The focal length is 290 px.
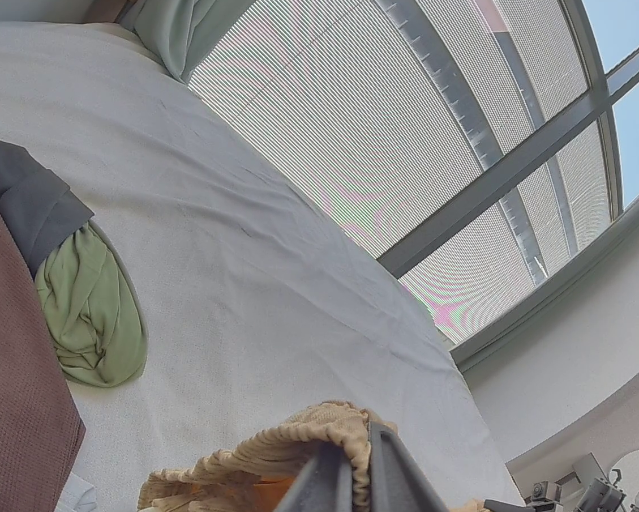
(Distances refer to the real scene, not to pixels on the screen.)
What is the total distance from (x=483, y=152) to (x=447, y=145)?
23.2cm

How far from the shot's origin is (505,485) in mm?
688

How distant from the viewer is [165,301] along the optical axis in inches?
12.55

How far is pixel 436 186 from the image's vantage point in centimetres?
142.0

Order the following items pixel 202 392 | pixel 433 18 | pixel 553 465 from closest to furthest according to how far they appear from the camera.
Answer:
pixel 202 392
pixel 433 18
pixel 553 465

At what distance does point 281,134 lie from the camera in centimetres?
114.8

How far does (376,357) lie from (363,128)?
952mm

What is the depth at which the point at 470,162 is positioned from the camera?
4.471 ft

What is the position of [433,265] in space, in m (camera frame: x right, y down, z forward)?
(0.631, 0.048, 1.555)

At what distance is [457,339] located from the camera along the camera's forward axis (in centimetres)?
195.1

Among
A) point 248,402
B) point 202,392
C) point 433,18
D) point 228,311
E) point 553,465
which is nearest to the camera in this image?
point 202,392

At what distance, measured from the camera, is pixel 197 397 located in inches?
10.51

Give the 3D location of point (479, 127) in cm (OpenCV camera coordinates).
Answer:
(77.2, -65.0, 125.4)

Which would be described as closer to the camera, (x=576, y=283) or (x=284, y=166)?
(x=284, y=166)

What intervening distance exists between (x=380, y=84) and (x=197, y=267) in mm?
1077

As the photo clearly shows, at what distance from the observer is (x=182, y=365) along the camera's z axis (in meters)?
0.28

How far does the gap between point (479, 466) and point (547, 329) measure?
151.8 cm

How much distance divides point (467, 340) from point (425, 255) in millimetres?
868

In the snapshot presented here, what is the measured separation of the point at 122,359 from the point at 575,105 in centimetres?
207.4

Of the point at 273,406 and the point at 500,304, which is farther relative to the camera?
the point at 500,304

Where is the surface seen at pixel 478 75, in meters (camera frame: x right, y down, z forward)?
(0.698, -0.840, 1.098)

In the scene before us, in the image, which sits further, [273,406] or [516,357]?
[516,357]

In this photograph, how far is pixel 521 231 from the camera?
151.0 cm
